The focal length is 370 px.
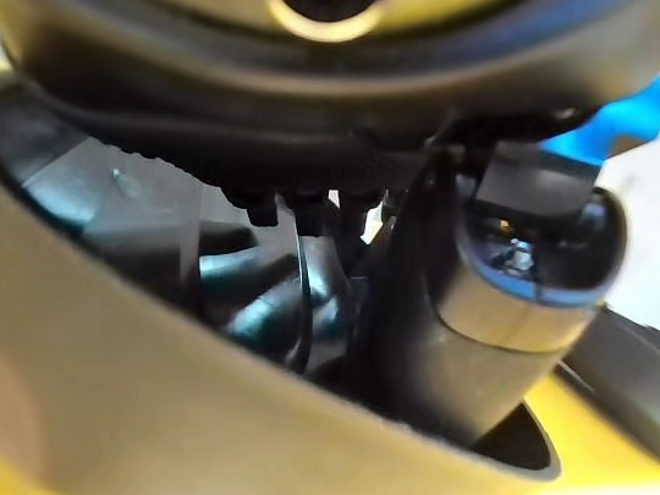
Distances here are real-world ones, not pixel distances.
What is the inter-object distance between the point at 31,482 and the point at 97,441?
2.0 centimetres

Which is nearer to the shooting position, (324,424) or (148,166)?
(324,424)

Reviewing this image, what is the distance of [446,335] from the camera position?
66 mm

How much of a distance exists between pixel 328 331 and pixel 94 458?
0.179ft

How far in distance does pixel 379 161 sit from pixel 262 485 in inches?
2.38

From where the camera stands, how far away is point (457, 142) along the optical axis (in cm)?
6.0

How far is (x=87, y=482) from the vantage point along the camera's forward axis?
0.067 m

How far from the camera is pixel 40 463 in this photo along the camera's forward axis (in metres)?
0.069

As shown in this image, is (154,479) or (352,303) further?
(352,303)

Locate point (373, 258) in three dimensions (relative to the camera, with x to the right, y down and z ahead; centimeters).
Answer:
(1.2, 0.3, 10.2)

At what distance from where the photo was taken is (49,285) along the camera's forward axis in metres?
0.063

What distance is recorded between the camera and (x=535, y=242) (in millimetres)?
58

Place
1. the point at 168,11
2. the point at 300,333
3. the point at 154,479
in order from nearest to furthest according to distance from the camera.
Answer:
the point at 168,11, the point at 154,479, the point at 300,333

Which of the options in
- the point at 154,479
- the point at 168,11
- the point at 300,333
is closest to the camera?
the point at 168,11

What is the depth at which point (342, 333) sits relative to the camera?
0.320ft

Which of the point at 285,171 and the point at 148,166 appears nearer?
the point at 285,171

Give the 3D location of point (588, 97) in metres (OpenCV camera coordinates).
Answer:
(0.037, -0.022, 0.053)

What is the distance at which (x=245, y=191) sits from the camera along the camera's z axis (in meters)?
0.089

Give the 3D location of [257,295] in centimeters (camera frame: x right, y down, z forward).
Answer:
(-2.0, 1.4, 10.5)

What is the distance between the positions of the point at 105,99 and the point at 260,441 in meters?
0.058

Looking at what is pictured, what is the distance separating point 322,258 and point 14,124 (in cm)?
8.2

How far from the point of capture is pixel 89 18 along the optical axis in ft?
0.145
